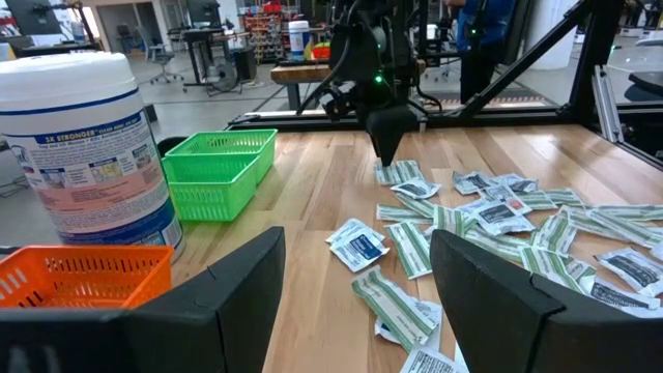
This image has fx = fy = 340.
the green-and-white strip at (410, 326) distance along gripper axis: 12 cm
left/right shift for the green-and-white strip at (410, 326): right 5 cm
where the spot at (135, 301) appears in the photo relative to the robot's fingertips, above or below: below
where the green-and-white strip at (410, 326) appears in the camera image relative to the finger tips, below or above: below
